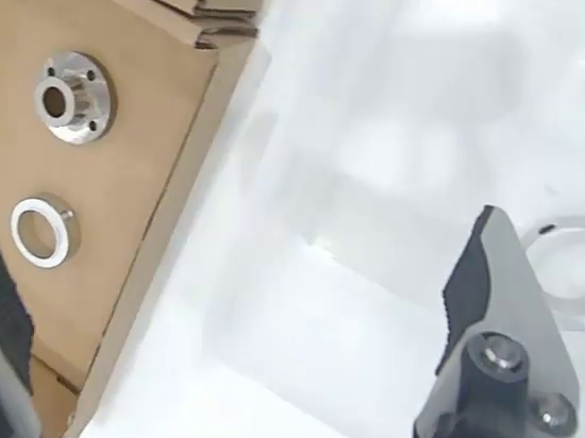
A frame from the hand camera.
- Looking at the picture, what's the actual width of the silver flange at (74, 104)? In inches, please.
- 1.8in.
